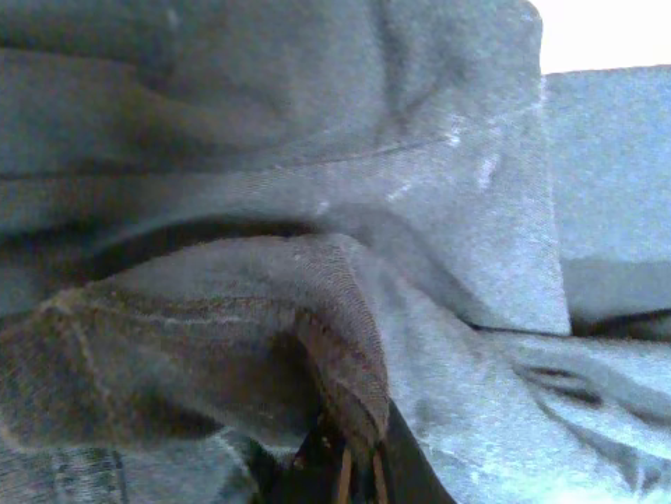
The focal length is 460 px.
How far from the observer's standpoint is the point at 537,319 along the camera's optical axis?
0.469ft

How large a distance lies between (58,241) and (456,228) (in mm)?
105

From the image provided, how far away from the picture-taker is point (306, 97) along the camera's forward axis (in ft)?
0.378

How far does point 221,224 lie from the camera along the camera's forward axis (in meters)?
0.121

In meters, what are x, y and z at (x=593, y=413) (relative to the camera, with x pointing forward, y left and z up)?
(0.144, -0.085, -0.053)

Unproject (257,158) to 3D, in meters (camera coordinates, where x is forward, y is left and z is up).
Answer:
(0.118, 0.020, 0.024)

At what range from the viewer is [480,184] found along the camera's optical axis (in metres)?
0.127

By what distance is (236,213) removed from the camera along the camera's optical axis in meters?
0.120

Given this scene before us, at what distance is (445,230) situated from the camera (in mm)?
131

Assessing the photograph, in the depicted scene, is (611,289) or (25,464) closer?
(25,464)

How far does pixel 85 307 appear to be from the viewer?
0.102 m

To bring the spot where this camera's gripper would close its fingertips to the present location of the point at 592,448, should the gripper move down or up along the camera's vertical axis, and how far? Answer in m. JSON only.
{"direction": "down", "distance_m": 0.033}

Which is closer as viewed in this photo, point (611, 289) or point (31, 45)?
point (31, 45)

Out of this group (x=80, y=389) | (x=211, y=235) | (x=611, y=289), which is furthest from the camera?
(x=611, y=289)

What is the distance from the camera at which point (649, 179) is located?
0.145 metres

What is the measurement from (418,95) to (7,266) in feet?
0.365

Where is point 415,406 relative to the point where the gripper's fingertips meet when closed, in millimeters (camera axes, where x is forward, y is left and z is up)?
(33, -18, -10)

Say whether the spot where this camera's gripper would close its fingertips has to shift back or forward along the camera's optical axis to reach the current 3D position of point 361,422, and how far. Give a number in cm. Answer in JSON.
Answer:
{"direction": "back", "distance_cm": 1.7}

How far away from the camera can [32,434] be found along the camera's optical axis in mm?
99

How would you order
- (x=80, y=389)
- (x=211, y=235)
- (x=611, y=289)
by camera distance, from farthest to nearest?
(x=611, y=289), (x=211, y=235), (x=80, y=389)

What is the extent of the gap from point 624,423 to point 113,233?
16.8cm

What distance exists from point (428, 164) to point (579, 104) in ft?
0.173

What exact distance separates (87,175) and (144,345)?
0.145 ft

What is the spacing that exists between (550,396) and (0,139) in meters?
0.165

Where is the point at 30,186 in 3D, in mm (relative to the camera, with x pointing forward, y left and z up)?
(111, 72, 15)

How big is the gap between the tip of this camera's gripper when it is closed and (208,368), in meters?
0.035
